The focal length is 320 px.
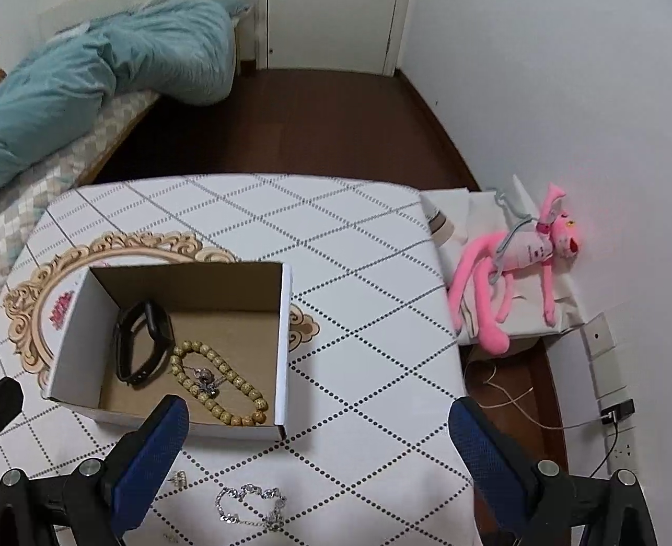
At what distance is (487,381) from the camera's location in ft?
2.394

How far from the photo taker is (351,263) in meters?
0.338

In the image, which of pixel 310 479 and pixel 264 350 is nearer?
pixel 310 479

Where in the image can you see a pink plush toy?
(509,266)

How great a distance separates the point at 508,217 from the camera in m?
0.764

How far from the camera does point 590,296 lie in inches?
22.30

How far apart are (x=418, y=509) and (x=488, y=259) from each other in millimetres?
609

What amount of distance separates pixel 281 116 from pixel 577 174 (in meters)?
1.271

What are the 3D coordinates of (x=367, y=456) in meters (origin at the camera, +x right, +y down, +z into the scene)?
(0.026, 0.144, 0.225)

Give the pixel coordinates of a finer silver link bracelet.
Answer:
(250, 507)

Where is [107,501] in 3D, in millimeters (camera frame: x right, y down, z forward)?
(-52, 51, 45)

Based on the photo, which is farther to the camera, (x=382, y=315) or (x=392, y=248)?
(x=392, y=248)

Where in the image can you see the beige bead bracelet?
(221, 379)

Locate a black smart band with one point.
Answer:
(140, 342)

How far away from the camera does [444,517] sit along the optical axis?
0.196 meters

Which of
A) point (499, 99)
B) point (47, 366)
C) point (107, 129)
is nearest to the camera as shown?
point (47, 366)

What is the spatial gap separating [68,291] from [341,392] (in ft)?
1.066

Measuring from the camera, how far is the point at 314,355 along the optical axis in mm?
274

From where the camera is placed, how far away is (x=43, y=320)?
250 mm

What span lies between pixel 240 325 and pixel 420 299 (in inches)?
7.00

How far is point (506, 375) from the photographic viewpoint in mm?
741

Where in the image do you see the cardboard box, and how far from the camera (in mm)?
(85, 350), 205 mm
